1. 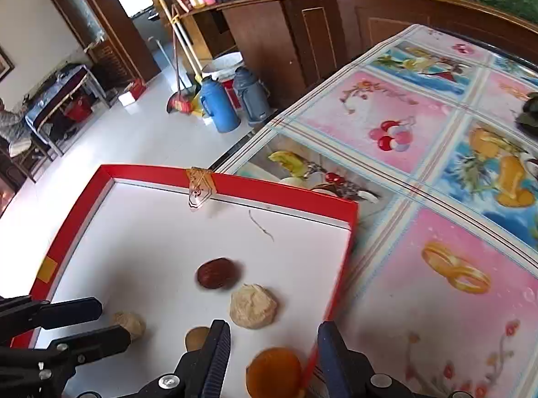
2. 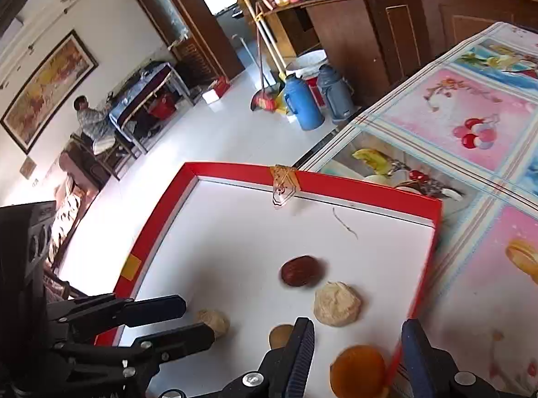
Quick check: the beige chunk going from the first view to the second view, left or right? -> right
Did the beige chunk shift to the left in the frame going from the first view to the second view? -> no
